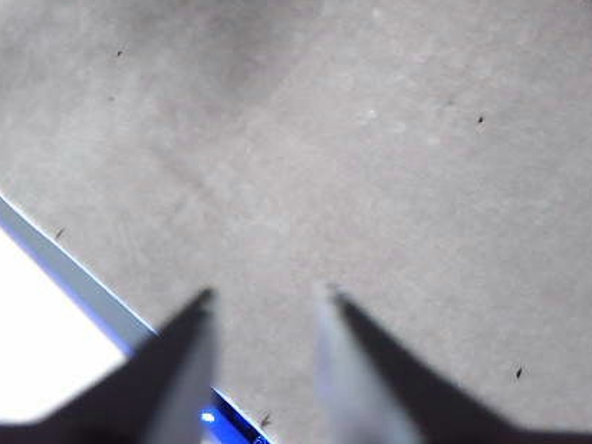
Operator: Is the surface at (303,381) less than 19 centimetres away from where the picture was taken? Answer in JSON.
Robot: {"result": false}
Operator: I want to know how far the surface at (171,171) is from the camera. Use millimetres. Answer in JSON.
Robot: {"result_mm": 498}
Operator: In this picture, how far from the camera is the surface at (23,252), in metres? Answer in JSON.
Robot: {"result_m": 0.517}
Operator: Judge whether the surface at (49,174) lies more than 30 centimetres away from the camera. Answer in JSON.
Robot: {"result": true}
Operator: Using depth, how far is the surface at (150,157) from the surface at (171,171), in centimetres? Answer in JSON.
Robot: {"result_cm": 2.4}
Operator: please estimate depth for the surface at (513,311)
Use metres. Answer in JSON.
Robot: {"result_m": 0.413}
